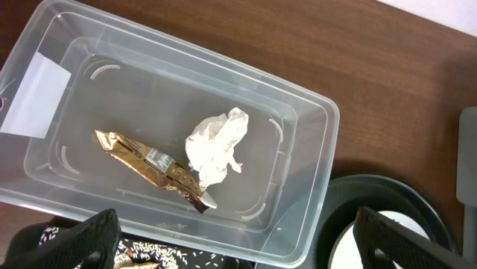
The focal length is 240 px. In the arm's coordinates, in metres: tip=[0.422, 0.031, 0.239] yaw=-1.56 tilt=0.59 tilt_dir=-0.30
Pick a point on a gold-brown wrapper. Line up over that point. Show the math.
Gold-brown wrapper: at (151, 163)
Going straight down, the gripper lands at: (203, 179)
Error right in the image ≈ -0.064 m
Error up in the image ≈ 0.020 m
Image right, in the arm's axes = (cos(yaw), sin(yaw)) = (cos(-1.56), sin(-1.56)) = (0.011, -1.000)
Image up, in the arm's axes = (-sin(yaw), cos(yaw)) = (1.000, 0.011)
Move = error right × image right + error up × image up = -0.064 × (0.011, -1.000) + 0.020 × (1.000, 0.011) = (0.019, 0.064) m
New position = tip + move = (0.422, 0.031) + (0.019, 0.064) = (0.441, 0.095) m
Distance to move = √(0.019² + 0.064²) = 0.067 m
Lined up to begin with (within 0.02 m)? 0.067 ≥ 0.02, so no
